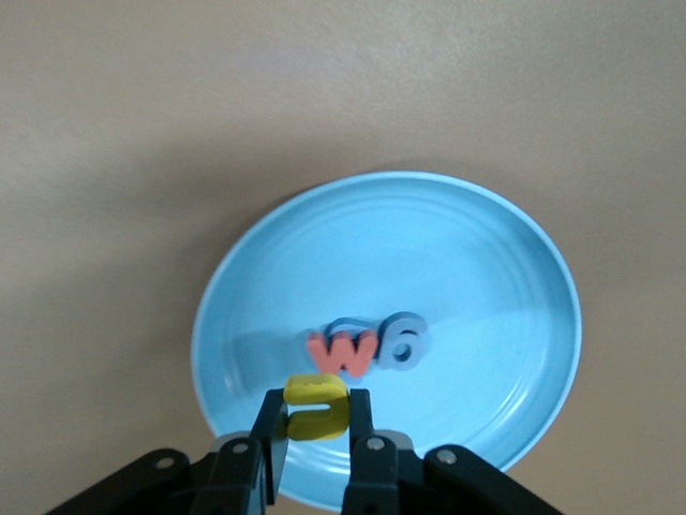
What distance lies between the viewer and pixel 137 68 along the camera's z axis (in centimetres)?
18.2

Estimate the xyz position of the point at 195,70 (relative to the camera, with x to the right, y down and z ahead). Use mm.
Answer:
(-67, -84, 184)

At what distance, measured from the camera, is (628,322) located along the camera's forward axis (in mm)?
240

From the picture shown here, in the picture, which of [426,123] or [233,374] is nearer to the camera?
[426,123]

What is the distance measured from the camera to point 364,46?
0.608 ft

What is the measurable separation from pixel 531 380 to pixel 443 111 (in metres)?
0.155

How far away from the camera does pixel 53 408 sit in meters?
0.233

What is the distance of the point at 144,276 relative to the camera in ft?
0.695

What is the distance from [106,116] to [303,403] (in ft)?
0.509

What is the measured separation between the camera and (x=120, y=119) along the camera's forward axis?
0.188 metres

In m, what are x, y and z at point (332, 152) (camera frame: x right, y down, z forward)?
(-0.006, -0.051, 0.199)

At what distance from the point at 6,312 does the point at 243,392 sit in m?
0.129

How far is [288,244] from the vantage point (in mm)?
205

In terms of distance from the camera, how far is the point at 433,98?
19.4 centimetres

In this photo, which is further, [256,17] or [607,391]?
[607,391]

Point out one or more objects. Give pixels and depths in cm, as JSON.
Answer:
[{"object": "bright blue plate", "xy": [461, 267], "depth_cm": 21.8}]

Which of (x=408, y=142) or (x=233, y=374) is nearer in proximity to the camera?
(x=408, y=142)

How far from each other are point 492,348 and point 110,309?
208 millimetres
